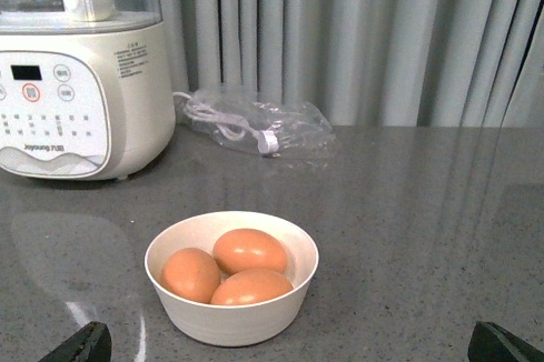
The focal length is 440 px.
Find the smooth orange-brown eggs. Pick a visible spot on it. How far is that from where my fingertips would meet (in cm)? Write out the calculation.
Where the fingertips would meet: at (280, 334), depth ~ 10.0 cm
Smooth orange-brown eggs: at (249, 250), depth ~ 32.4 cm
Forward = object depth - fingertip depth = 32.4 - 10.0 = 22.4 cm
Right of the fingertips ~ -0.5 cm
Down from the fingertips ~ -1.2 cm
Total distance = sqrt(forward**2 + right**2 + down**2) = sqrt(22.4**2 + (-0.5)**2 + (-1.2)**2) = 22.4 cm
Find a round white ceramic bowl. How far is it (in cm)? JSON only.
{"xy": [233, 320], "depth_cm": 27.1}
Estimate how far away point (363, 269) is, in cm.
37.0
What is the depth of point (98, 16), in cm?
44.1
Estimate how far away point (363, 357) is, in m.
0.285
